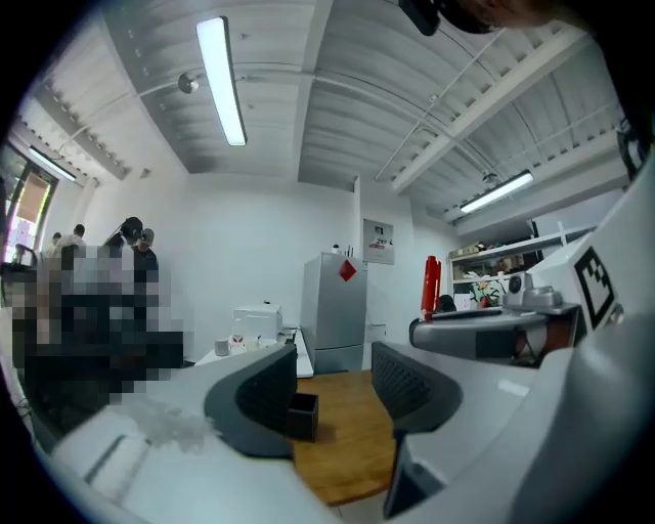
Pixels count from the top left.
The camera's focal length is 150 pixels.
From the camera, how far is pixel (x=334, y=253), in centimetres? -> 133.8
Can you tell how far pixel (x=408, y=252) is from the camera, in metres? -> 2.005
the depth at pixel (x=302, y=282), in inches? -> 71.2
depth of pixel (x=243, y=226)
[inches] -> 68.8
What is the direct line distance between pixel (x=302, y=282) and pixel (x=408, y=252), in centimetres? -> 148.5
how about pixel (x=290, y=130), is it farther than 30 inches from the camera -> Yep.
